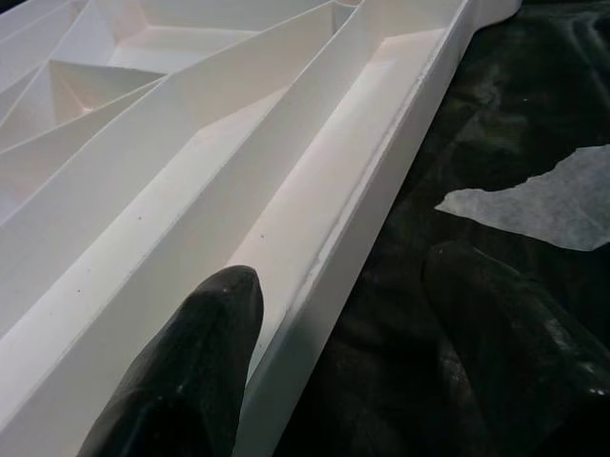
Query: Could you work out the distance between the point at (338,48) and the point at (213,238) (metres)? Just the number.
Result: 0.107
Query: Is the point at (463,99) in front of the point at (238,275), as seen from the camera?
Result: no
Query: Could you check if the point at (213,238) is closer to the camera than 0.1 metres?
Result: no
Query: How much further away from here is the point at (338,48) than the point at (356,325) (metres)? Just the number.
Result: 0.048
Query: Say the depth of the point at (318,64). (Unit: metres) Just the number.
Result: 0.168
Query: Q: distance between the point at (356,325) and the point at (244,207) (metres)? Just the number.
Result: 0.059
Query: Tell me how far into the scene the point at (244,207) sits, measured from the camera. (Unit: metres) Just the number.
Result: 0.145
